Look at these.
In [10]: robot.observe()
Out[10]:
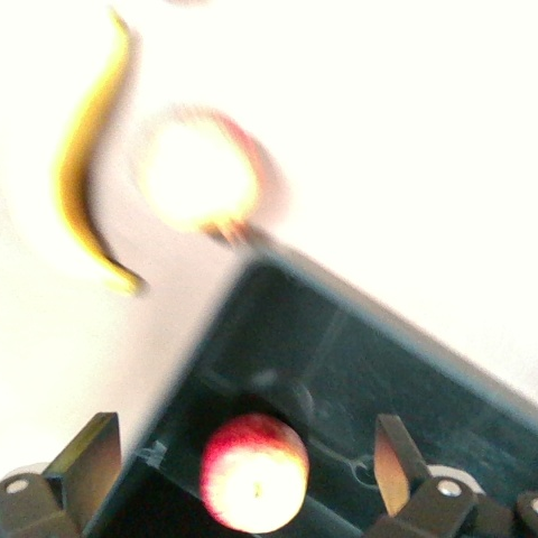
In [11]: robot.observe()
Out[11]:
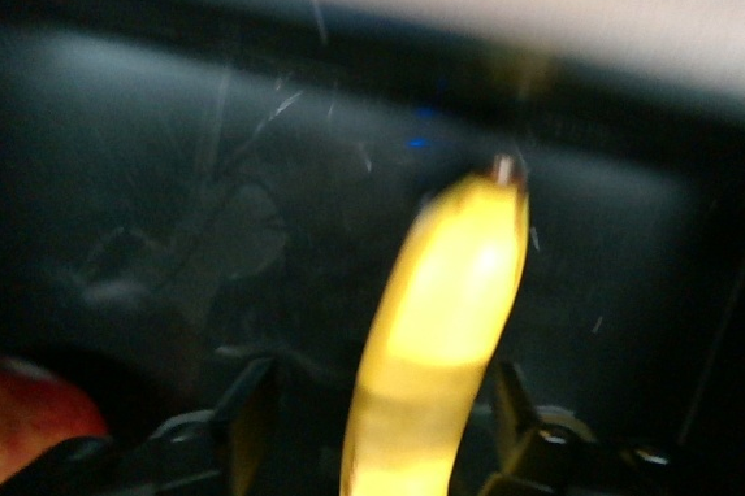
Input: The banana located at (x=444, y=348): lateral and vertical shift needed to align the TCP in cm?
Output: 1.8 cm right, then 2.9 cm up
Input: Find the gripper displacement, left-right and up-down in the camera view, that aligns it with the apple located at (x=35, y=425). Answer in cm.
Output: 10.7 cm left, then 0.4 cm down
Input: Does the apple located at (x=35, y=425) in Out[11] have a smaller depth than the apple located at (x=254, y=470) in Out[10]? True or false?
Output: true
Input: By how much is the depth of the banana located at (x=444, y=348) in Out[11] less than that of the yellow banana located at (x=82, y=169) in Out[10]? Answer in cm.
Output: 19.3 cm
